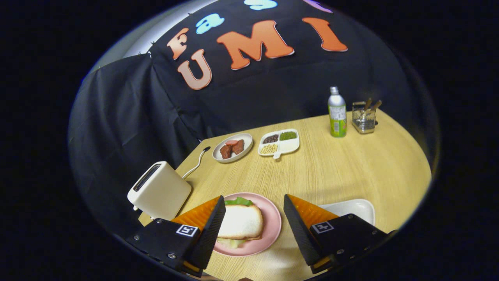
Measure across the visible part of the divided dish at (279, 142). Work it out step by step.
Physical span ≈ 16.4 cm
Edge pixels: (258, 148), (299, 140)
Apparent span = √((299 − 258)² + (148 − 140)²) = 42 px
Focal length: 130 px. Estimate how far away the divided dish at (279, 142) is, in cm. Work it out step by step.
Depth = focal length × physical span / apparent span = 130 × 16.4 / 42 = 50.8 cm
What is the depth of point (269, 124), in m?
0.804
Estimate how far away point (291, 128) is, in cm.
58.9
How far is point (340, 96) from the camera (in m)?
0.301
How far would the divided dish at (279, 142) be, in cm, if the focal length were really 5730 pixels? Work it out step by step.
Depth = focal length × physical span / apparent span = 5730 × 16.4 / 42 = 2237.4 cm
